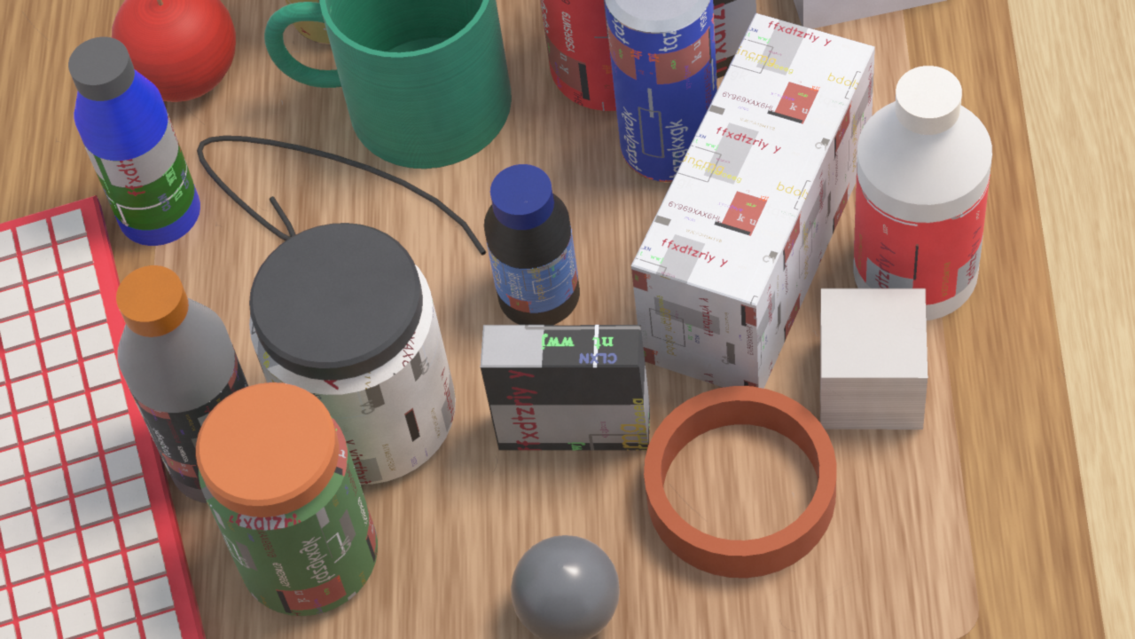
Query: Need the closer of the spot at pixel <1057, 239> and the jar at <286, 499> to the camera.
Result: the jar at <286, 499>
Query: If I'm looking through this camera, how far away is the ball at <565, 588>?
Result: about 108.3cm
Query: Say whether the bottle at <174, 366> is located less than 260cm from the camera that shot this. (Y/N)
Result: Y
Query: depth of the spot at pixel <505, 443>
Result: about 117.2cm
